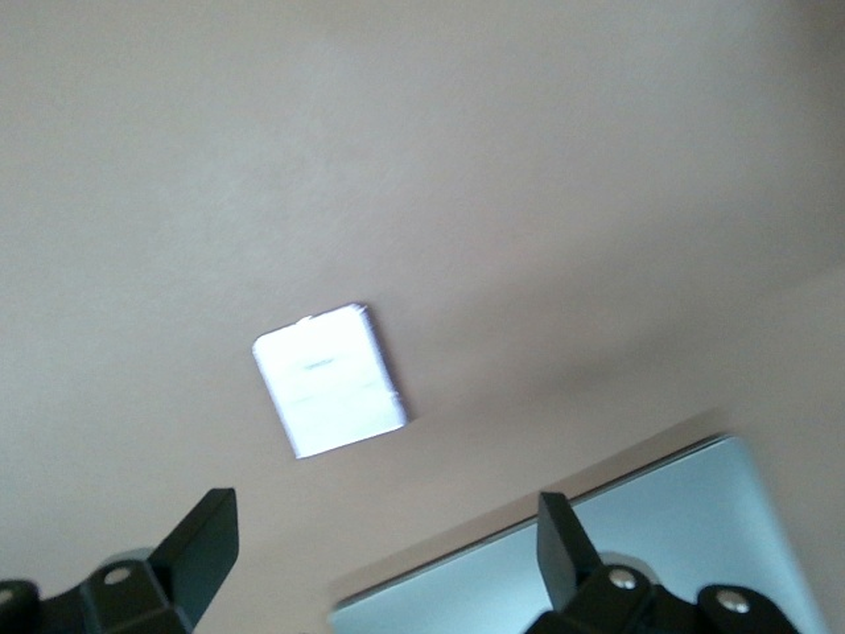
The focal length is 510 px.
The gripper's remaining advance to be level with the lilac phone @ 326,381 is 6.8 inches.
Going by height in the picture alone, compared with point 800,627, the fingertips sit higher.
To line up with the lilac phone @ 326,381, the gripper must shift left.
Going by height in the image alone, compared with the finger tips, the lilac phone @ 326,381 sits higher.
